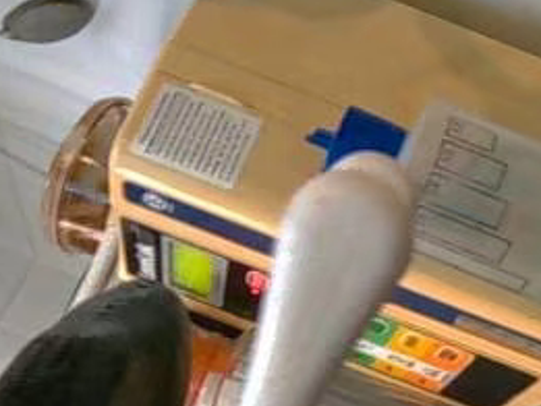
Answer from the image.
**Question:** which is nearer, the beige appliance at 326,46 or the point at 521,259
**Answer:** point at 521,259

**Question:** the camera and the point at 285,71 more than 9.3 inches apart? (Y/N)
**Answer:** Y

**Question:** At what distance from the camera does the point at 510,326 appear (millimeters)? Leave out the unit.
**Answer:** 349

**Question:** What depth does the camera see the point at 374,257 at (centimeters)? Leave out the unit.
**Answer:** 8.6

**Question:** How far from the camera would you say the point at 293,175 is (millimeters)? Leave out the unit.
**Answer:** 357

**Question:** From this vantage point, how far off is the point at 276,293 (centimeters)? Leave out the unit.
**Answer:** 8.5

